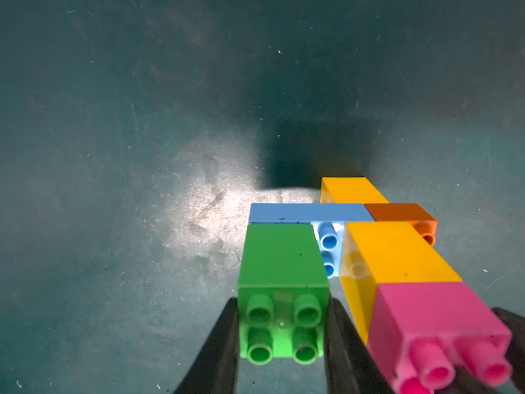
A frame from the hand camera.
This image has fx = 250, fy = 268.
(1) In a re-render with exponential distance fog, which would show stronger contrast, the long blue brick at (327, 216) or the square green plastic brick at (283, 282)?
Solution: the square green plastic brick
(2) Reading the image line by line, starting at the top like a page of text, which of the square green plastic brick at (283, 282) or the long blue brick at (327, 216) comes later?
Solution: the square green plastic brick
